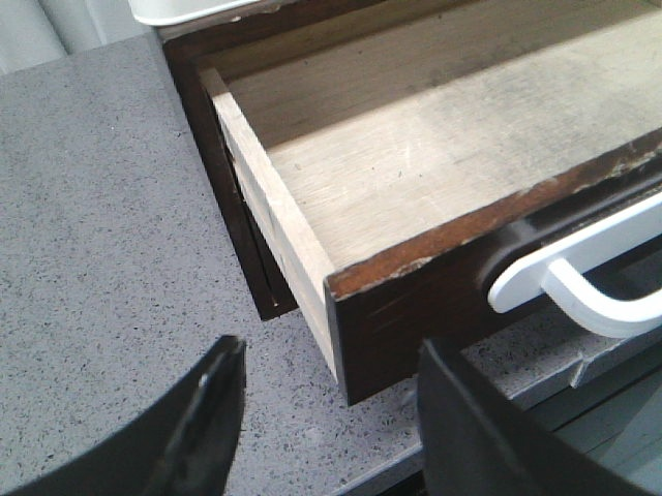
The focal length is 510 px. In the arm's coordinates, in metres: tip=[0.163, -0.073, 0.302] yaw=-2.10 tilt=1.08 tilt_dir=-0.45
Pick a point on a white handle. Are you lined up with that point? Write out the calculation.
White handle: pixel (579, 284)
Spot straight below the gripper: below the image
Offset right in the image ≈ 0.077 m
Offset up in the image ≈ 0.045 m
Image right, in the arm's axes = (cos(yaw), sin(yaw)) = (cos(-2.10), sin(-2.10)) = (-0.505, -0.863)
Image up, in the arm's axes = (-sin(yaw), cos(yaw)) = (0.863, -0.505)
Move = offset right · image right + offset up · image up = 0.077 · (-0.505, -0.863) + 0.045 · (0.863, -0.505) = (0.000, -0.089) m
Target = tip + move = (0.163, -0.073) + (0.000, -0.089) = (0.163, -0.162) m
Distance to move = √(0.000² + (-0.089)²) = 0.089 m
Lined up (within 0.02 m)? 0.089 ≥ 0.02, so no
